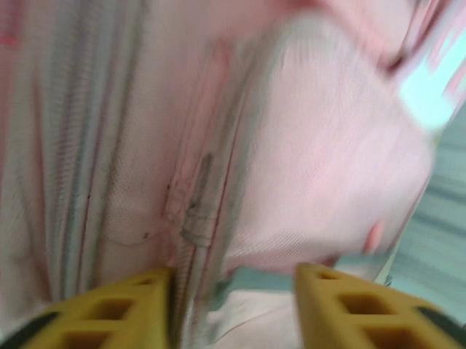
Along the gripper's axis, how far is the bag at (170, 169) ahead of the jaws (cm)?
1.5cm
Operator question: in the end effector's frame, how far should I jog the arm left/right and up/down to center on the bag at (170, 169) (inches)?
left: 0.8in, then up: 1.3in
